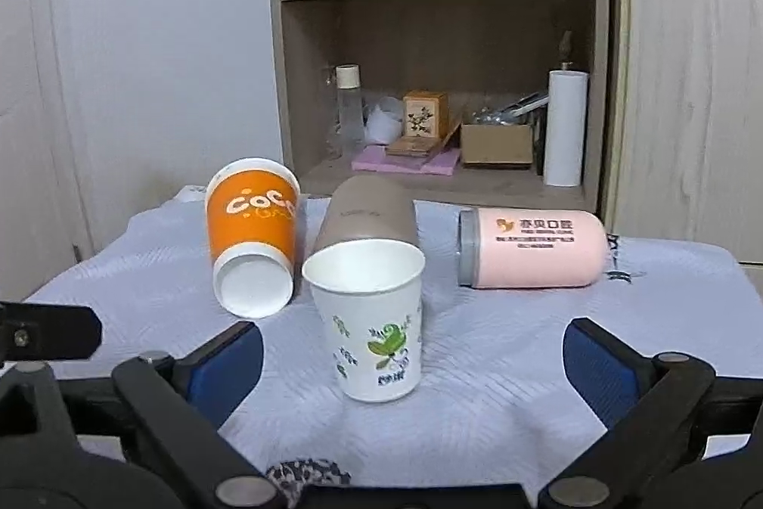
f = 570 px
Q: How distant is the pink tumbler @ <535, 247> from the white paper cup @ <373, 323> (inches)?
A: About 6.4 inches apart.
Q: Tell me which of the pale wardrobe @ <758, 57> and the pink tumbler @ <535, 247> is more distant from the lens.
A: It's the pale wardrobe.
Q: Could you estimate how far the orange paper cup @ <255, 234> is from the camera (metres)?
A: Estimated at 0.402 metres.
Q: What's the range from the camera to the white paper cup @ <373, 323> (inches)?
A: I'd estimate 11.5 inches.
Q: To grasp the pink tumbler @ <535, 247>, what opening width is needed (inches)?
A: Around 2.4 inches across.
